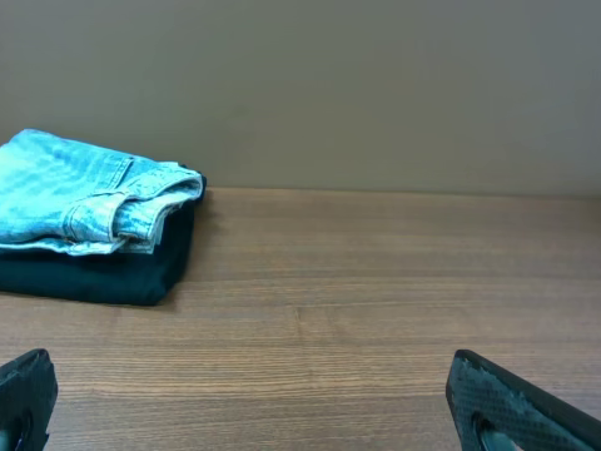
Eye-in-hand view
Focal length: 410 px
* **the blue garment seen at (x=8, y=211) side-to-side offset from the gripper axis (cm):** left 23.3
* **forward distance from the jaw tips along the gripper's pointing direction to the blue garment seen at (x=8, y=211) (cm):** 27.6
* **fingertips to the black garment seen at (x=130, y=279) along approach axis (cm):** 24.3
* **sideways move to the black garment seen at (x=130, y=279) (cm):** left 11.4
